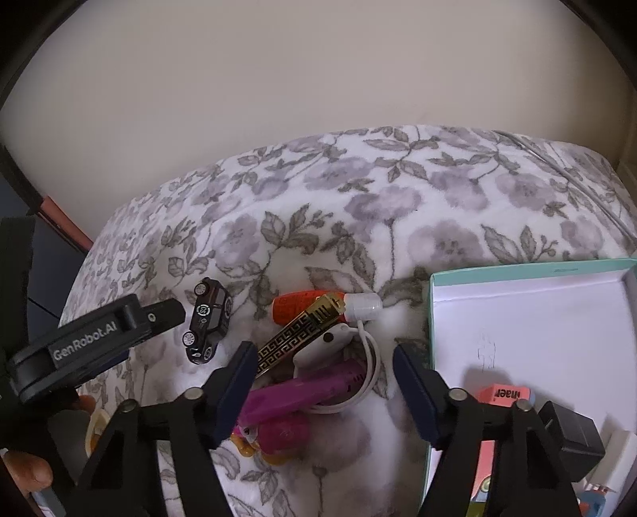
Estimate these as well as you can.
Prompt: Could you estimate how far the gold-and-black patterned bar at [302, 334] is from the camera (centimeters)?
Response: 14.1 centimeters.

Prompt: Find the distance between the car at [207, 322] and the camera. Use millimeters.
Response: 174 millimeters.

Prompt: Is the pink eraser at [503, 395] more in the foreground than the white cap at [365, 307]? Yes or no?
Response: Yes.

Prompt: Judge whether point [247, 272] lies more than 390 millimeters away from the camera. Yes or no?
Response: No.

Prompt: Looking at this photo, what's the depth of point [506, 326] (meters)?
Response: 0.126 meters.

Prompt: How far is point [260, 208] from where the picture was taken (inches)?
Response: 10.3 inches.

